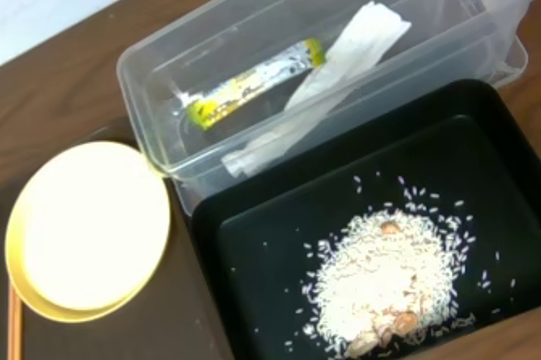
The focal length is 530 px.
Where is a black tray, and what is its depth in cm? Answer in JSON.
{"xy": [446, 142], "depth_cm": 44.6}
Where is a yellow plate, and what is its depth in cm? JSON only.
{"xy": [91, 215], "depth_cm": 54.0}
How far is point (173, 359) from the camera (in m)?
0.473
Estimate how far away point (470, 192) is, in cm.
42.9
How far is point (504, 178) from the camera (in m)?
0.424
